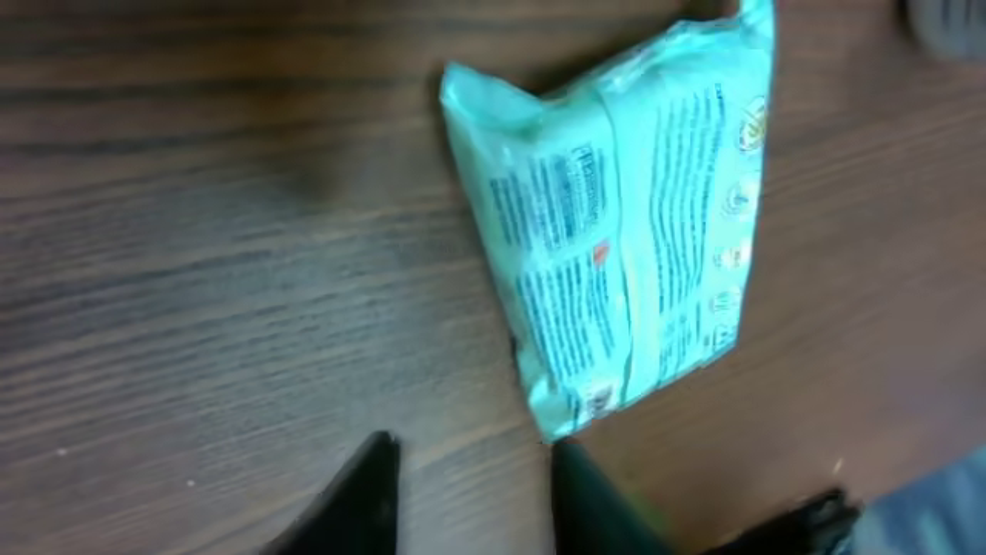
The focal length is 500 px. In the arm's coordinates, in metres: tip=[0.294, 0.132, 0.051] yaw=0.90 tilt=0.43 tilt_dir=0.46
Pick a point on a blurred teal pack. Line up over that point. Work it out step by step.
Blurred teal pack: at (632, 232)
Spot straight below the gripper: (410, 294)
Error right in the picture ≈ 0.051 m
Error up in the picture ≈ 0.021 m
Picture right, in the arm's axes = (cos(yaw), sin(yaw)) = (cos(0.90), sin(0.90)) = (0.622, 0.783)
Picture up, in the arm's axes = (-sin(yaw), cos(yaw)) = (-0.783, 0.622)
Move = error right × picture right + error up × picture up = 0.051 × (0.622, 0.783) + 0.021 × (-0.783, 0.622) = (0.015, 0.053) m
Target = tip + move = (0.294, 0.132) + (0.015, 0.053) = (0.309, 0.185) m
Distance to move = √(0.015² + 0.053²) = 0.055 m
Lined up already (within 0.02 m)? 0.055 ≥ 0.02, so no
